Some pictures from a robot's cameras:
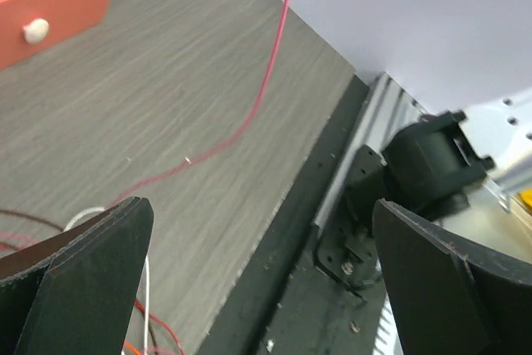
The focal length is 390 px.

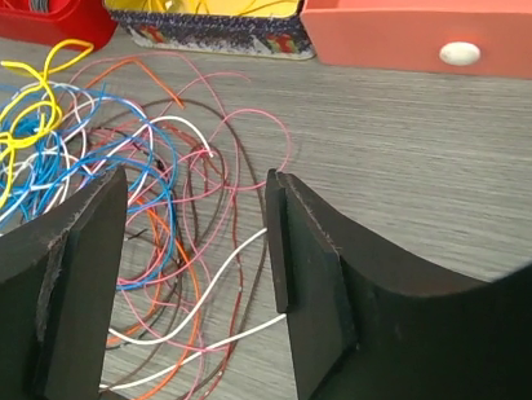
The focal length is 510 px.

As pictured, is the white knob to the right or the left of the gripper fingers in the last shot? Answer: Right.
